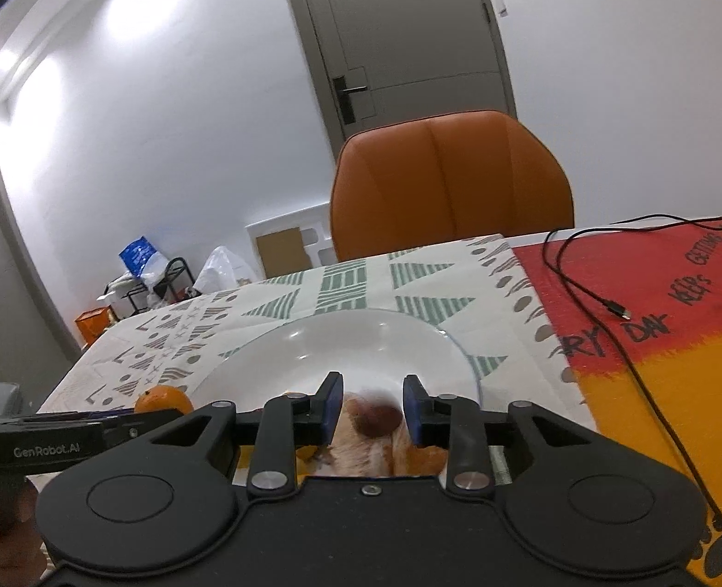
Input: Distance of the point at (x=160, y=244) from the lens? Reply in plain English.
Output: Depth: 178.8 cm.
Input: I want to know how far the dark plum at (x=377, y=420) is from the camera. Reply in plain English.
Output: Its depth is about 19.6 cm.
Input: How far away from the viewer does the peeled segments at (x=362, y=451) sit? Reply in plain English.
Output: About 18.1 cm.
